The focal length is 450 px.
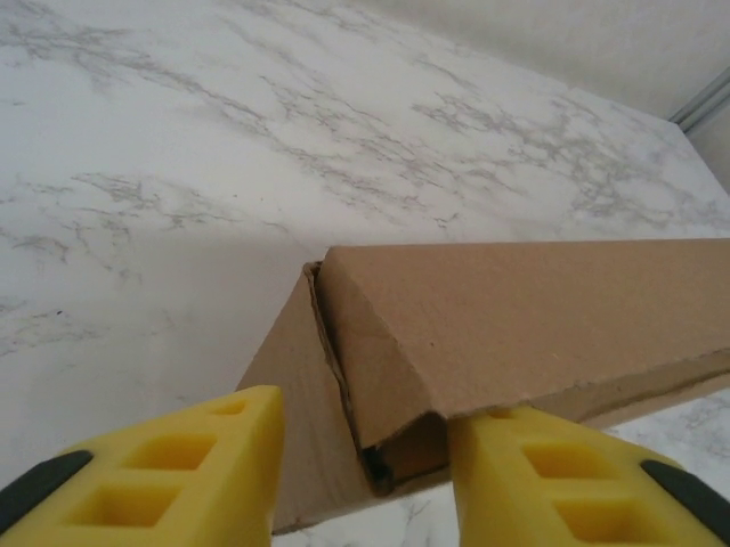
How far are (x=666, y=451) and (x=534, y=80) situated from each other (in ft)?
1.612

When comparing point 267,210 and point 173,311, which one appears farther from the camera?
point 267,210

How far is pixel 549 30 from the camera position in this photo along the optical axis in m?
0.619

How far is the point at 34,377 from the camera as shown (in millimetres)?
205

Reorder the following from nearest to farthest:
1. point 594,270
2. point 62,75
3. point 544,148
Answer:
1. point 594,270
2. point 62,75
3. point 544,148

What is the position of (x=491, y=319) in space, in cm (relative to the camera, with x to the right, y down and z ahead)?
(2.9, 1.1, 10.1)

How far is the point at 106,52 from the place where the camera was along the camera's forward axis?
0.331 m

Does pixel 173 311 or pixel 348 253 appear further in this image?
pixel 173 311

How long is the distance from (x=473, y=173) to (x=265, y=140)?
0.204 metres

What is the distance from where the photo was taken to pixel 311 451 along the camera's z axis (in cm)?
11.2

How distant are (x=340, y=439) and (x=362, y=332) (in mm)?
25

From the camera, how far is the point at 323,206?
333 mm

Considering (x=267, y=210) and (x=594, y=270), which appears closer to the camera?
(x=594, y=270)

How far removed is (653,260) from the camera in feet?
0.519

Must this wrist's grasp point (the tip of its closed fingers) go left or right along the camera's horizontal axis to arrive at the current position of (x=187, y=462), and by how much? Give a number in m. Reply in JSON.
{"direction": "left", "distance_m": 0.030}

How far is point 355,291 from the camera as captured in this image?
9.9 cm

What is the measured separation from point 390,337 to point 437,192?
32.5cm

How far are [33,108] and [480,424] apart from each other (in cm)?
33.4

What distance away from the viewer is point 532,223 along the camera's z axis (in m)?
0.427

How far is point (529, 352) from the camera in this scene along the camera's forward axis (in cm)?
9.6

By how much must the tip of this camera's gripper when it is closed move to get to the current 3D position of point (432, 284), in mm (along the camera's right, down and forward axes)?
(16, -27, 11)

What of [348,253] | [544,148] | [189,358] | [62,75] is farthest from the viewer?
[544,148]

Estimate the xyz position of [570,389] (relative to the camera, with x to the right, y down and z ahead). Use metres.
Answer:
(0.043, 0.024, 0.091)

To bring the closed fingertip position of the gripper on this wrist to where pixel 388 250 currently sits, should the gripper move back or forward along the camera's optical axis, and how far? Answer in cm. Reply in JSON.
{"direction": "forward", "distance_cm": 1.9}

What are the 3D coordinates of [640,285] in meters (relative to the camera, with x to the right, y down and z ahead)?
(0.087, 0.004, 0.139)

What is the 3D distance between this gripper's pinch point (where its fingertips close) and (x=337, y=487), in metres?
0.023

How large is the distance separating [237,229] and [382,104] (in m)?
0.223
